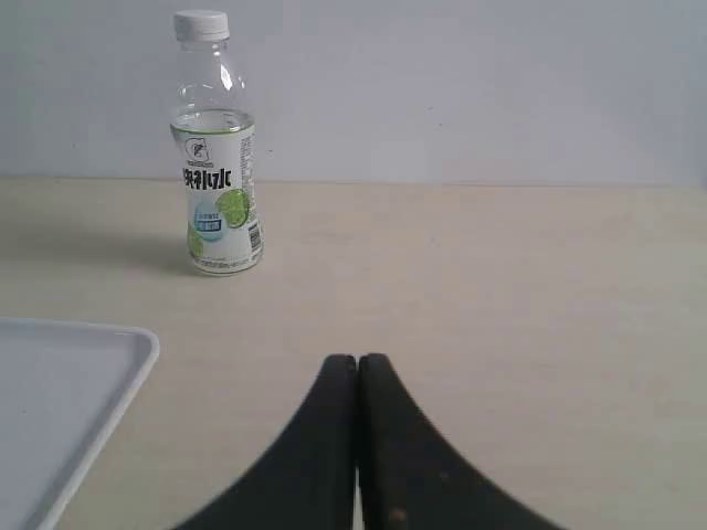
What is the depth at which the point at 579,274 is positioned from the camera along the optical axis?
53.0cm

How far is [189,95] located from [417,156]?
34.1 centimetres

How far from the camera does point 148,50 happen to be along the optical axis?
2.097ft

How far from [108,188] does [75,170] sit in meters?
0.066

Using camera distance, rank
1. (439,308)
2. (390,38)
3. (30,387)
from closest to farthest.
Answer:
1. (30,387)
2. (439,308)
3. (390,38)

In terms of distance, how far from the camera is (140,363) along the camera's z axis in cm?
40.9

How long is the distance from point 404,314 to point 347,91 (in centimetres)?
31.4

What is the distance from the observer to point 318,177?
0.723 m

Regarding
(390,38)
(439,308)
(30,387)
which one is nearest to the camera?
(30,387)

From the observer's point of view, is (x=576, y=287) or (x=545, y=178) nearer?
(x=576, y=287)

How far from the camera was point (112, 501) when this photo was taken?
31.1 centimetres

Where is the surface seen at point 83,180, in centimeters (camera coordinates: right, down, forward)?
(-35.2, -8.4, 72.1)

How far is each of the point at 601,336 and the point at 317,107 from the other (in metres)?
0.412

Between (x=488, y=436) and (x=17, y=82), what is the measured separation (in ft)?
2.170

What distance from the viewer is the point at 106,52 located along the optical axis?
2.101 feet

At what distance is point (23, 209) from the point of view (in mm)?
643

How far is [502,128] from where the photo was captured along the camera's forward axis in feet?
2.223

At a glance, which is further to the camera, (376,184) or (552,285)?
(376,184)

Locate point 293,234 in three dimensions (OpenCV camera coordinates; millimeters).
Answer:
(-65, -11, 598)

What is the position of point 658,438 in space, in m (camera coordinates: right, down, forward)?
(0.198, 0.126, 0.355)

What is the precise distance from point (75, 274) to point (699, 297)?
1.896ft

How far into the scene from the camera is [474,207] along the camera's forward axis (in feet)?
2.173

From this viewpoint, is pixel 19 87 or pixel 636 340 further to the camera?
pixel 19 87
